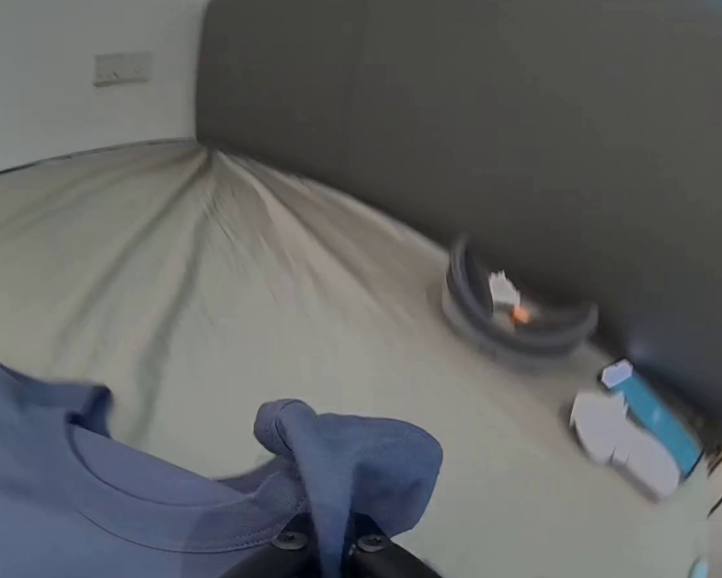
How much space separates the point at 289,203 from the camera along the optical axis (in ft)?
1.861

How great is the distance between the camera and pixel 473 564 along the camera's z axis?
164 millimetres

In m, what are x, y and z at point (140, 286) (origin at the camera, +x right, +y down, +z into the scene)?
(-0.214, -0.009, 0.321)

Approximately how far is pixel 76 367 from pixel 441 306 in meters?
0.348

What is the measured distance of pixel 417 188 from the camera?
22.33 inches

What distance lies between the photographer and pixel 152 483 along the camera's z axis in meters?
0.156

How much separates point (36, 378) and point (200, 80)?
1073 millimetres

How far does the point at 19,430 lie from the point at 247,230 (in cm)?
35.1

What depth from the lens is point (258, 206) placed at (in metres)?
0.542

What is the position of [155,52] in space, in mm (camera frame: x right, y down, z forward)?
(-587, -750, 877)

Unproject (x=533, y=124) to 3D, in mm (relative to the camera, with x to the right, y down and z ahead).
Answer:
(215, -213, 413)

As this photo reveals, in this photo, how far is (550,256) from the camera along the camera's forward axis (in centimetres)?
44.2

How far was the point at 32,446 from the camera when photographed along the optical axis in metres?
0.150

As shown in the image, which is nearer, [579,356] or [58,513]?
[58,513]

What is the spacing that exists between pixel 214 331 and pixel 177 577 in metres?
0.196

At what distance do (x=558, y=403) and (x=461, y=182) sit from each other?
1.081 feet

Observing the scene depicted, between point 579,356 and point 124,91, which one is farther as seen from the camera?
point 124,91

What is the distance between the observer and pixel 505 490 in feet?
0.694

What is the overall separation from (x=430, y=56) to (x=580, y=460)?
1.757ft

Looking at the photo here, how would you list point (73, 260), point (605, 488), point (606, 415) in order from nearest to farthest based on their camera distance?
point (605, 488) → point (606, 415) → point (73, 260)

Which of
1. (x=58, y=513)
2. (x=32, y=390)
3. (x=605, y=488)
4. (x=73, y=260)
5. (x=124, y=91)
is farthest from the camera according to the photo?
(x=124, y=91)

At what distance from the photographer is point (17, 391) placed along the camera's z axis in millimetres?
177

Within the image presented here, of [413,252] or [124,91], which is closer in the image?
[413,252]
